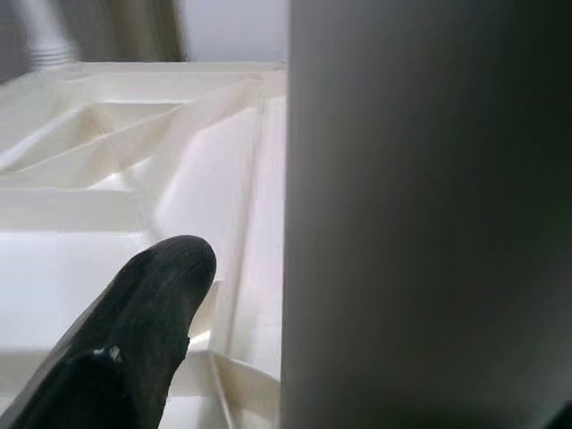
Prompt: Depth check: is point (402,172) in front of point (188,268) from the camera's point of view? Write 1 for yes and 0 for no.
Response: 1

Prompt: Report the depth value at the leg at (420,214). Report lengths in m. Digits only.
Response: 0.055

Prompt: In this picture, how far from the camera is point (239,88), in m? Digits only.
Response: 0.392

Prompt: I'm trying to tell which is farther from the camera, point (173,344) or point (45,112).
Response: point (45,112)

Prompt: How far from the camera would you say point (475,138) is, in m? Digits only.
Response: 0.049

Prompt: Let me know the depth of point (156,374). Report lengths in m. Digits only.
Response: 0.064

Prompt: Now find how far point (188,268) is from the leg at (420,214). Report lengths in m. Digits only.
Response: 0.052

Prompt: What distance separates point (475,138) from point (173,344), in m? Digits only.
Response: 0.063

